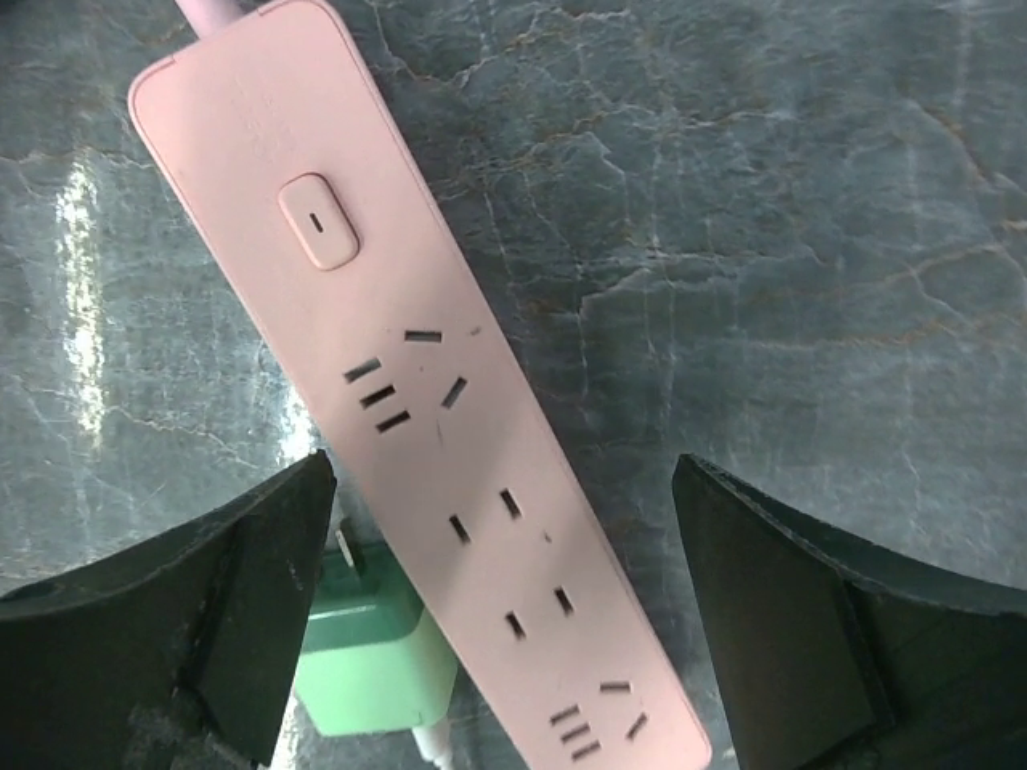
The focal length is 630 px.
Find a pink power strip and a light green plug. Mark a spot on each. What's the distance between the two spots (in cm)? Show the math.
Pink power strip: at (265, 124), depth ≈ 12.0 cm
Light green plug: at (376, 672), depth ≈ 16.7 cm
Gap across the image ≈ 12.8 cm
Depth gap = 16.7 − 12.0 = 4.7 cm
Distance = √(gap across the image² + depth gap²) = √(12.8² + 4.7²) = 13.6 cm
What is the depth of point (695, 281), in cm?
15.2
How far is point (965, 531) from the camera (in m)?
0.165
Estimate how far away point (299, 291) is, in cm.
12.7
